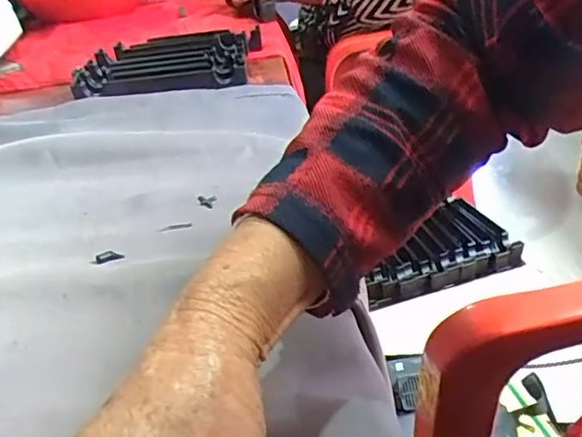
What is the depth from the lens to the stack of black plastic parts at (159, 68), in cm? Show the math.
Edge pixels: (72, 74), (245, 62)
Physical size across the line of sight ≈ 21.2 cm
Size in the image = √((245 - 72)² + (74 - 62)²) = 173 px
Focal length ≈ 570 px
Depth = focal length × physical size / size in the image = 570 × 21.2 / 173 = 69.8 cm
